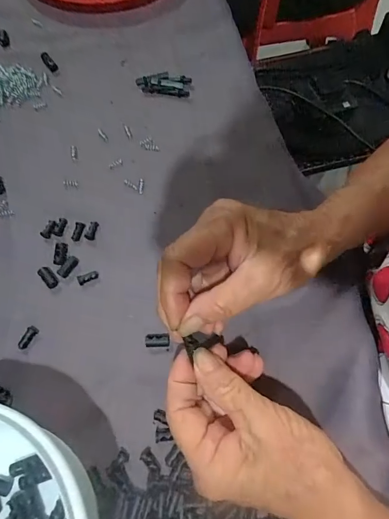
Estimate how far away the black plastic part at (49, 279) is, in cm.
31.1
